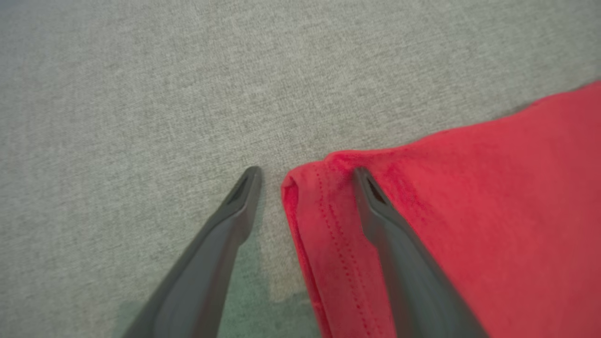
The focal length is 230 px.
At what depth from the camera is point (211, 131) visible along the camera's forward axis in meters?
0.105

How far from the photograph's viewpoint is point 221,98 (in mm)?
109

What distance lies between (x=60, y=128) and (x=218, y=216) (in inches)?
4.20

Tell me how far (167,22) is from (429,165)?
152 mm

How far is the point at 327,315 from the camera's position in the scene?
0.282 feet

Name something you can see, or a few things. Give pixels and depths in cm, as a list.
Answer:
- garment (493,211): 9.2 cm

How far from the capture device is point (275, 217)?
0.318 ft

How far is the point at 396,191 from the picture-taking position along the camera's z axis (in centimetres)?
9.5

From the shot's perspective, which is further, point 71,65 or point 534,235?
point 71,65

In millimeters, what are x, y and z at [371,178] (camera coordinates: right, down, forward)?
(28, 7, 92)

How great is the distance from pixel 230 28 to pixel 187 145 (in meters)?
0.066

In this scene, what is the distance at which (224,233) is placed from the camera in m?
0.072

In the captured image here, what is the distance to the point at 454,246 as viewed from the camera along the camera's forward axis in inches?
3.51

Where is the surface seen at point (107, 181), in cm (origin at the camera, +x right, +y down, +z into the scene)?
(-9.0, 1.0, 10.2)

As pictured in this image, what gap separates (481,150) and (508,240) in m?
0.038

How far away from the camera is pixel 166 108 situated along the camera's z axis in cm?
10.9
